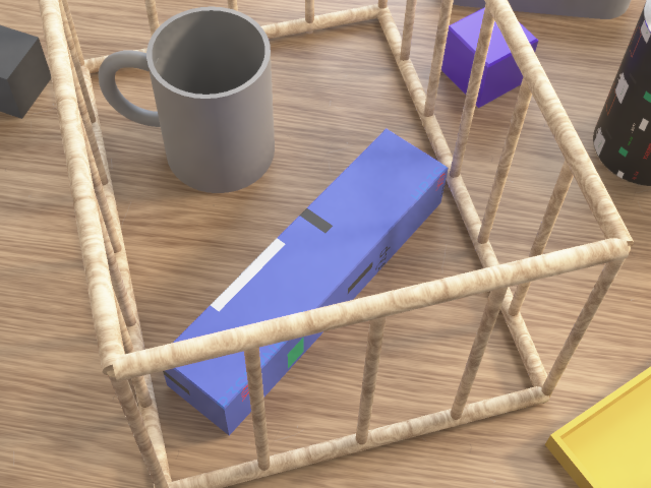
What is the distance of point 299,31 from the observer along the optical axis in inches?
26.74

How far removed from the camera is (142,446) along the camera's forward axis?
437 mm

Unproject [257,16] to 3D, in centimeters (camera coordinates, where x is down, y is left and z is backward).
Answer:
(-16.3, 4.8, -69.5)

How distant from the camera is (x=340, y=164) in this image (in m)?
0.63

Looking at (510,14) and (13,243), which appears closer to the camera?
(510,14)

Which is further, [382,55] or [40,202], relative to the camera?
[382,55]

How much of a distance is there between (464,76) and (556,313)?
0.578 feet

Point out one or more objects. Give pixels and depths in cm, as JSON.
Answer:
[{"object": "box", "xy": [312, 269], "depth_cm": 54.0}, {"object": "mug", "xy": [205, 125], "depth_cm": 55.6}]

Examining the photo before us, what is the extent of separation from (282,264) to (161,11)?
254 mm

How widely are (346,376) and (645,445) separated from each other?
16.7 centimetres

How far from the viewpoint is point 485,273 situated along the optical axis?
1.291ft

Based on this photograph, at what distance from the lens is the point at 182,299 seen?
0.57 metres

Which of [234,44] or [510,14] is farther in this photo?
[234,44]

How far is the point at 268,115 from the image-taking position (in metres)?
0.58

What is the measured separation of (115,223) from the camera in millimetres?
588

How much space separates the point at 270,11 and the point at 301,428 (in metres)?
0.32

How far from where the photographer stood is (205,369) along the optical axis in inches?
19.95

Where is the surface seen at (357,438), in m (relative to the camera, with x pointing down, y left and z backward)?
(0.103, -0.017, -0.512)
